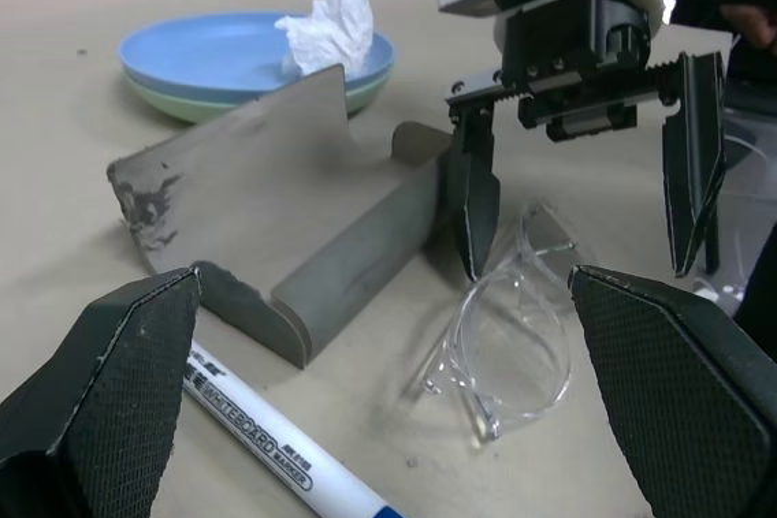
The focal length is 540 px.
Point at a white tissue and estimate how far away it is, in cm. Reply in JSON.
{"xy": [334, 36], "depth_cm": 33.7}
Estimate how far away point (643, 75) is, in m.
0.201
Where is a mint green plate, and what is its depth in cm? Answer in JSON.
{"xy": [192, 111], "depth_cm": 31.1}
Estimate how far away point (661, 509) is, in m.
0.075
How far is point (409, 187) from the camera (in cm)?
21.8
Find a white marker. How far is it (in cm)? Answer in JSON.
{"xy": [341, 498], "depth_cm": 13.1}
